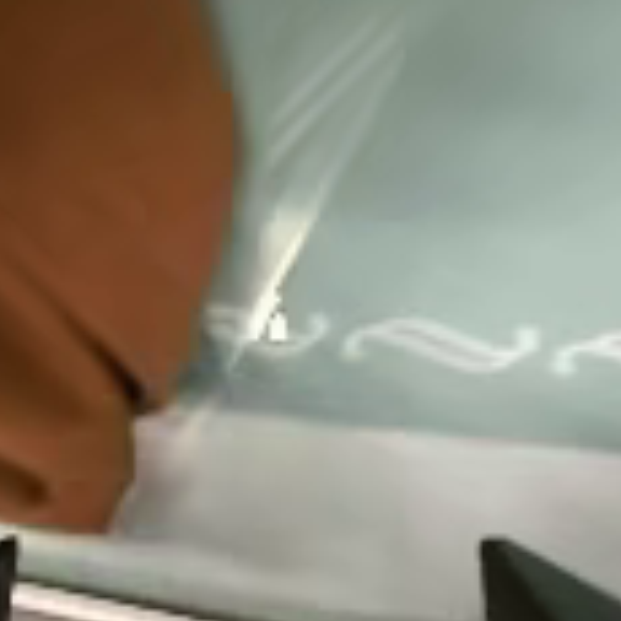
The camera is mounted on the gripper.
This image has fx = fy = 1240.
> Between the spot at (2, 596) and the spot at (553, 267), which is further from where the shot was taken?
spot at (553, 267)
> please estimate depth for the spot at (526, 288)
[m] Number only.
0.216
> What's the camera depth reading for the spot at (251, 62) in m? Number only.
0.201
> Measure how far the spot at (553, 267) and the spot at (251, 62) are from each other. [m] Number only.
0.061
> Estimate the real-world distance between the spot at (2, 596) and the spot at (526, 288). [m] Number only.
0.101
